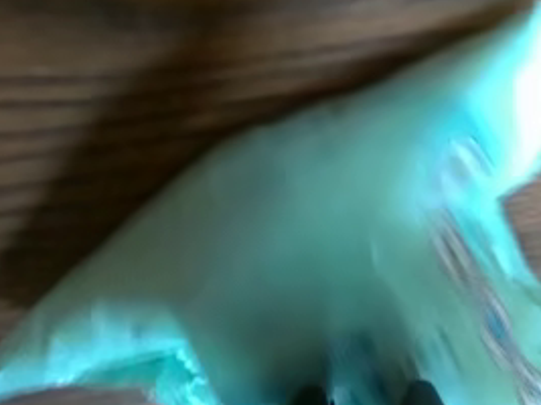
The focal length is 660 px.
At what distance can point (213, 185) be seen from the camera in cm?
12.6

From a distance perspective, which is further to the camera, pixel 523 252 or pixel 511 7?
pixel 523 252

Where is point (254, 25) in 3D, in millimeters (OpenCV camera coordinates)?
(-3, -32, 119)

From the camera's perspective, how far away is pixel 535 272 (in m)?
0.151

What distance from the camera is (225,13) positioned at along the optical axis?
0.118 meters

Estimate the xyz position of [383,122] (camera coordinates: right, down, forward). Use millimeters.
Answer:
(21, -15, 121)

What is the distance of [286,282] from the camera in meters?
0.118

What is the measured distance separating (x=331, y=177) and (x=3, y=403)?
0.096 m

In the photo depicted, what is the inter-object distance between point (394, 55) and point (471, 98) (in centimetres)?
1.7

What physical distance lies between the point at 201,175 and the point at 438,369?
0.186 feet

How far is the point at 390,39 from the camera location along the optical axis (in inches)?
4.78

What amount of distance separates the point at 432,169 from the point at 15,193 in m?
0.080

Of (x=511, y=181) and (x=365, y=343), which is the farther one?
(x=511, y=181)

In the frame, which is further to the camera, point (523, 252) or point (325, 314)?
point (523, 252)

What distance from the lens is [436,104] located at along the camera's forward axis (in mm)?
121

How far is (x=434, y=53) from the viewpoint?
123 mm

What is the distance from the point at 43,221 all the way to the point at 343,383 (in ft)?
0.222

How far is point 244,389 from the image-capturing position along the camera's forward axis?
118 millimetres

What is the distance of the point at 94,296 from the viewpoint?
133mm

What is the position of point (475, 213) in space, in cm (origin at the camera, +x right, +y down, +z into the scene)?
(4.0, 0.2, 12.6)

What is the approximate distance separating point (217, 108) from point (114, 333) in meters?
0.047
